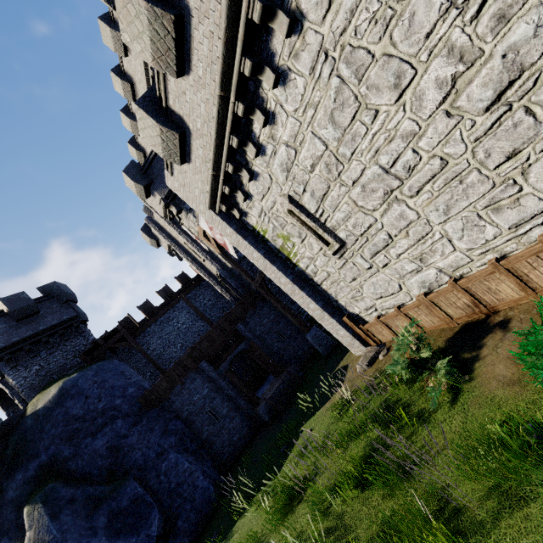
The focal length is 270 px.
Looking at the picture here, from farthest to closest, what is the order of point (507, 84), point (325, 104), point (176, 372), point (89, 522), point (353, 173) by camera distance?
1. point (176, 372)
2. point (89, 522)
3. point (353, 173)
4. point (325, 104)
5. point (507, 84)

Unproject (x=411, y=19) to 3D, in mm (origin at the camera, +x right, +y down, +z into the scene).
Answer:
(2184, -3926, 4223)

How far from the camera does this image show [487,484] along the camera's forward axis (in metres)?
3.73

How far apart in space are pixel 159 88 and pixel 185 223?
11.8 metres

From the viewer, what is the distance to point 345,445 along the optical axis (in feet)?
22.3

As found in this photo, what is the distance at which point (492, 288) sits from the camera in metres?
5.90

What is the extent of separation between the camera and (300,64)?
5.69 metres

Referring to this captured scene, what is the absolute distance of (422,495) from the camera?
4391mm

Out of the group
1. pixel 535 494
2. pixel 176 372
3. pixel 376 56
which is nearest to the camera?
pixel 535 494

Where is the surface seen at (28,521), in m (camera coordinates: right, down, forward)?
(-9.14, 9.40, 10.21)

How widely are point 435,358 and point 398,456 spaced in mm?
2334

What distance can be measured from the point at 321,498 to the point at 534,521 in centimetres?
421

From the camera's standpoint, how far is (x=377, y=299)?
8711 millimetres

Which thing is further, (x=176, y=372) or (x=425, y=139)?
(x=176, y=372)

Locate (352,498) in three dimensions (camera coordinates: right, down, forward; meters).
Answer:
(1.62, 4.53, 5.41)

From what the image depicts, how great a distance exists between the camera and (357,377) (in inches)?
360

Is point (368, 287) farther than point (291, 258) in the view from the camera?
No

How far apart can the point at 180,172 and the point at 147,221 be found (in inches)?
564

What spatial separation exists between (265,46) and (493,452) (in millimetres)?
8336

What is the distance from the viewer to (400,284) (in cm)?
770

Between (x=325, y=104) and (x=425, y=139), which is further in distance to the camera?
(x=325, y=104)

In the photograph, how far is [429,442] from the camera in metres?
5.04

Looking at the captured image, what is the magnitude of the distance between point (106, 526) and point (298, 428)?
7.91 m
